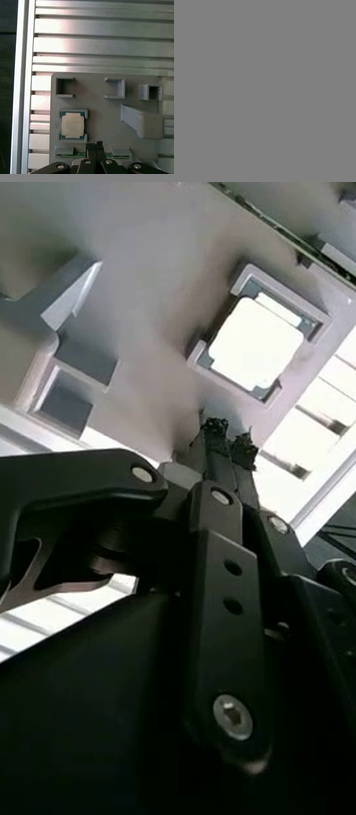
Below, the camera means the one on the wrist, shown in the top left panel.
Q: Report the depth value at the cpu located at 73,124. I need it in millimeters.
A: 317 millimeters
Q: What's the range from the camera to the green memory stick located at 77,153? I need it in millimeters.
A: 325 millimeters
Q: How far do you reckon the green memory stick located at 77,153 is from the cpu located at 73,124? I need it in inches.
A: 2.4 inches
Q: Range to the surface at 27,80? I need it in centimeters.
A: 33.9 centimeters
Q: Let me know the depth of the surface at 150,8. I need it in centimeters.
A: 34.3 centimeters
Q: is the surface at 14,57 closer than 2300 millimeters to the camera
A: yep
